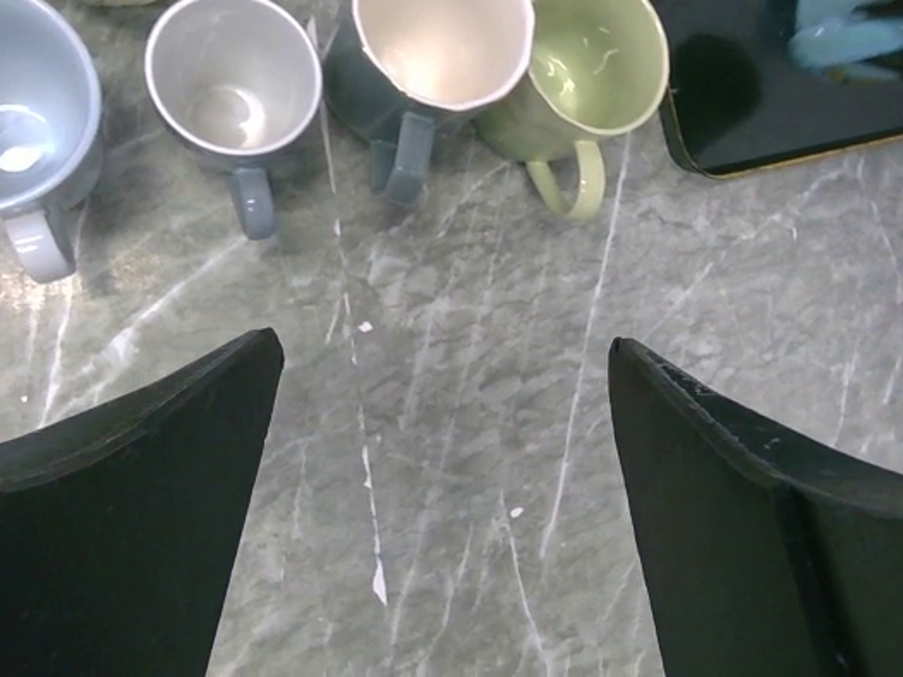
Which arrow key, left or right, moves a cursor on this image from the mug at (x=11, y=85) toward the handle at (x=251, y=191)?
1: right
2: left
1
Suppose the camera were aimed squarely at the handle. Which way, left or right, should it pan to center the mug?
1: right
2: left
2
